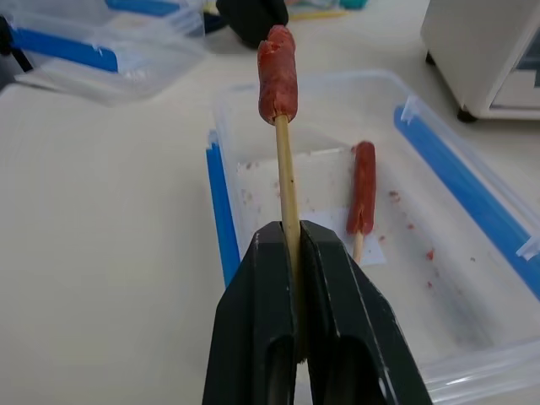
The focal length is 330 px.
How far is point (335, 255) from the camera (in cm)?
7.3
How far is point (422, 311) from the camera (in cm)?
18.5
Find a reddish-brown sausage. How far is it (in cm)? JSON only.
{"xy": [278, 97], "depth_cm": 12.5}
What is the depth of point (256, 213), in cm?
23.4
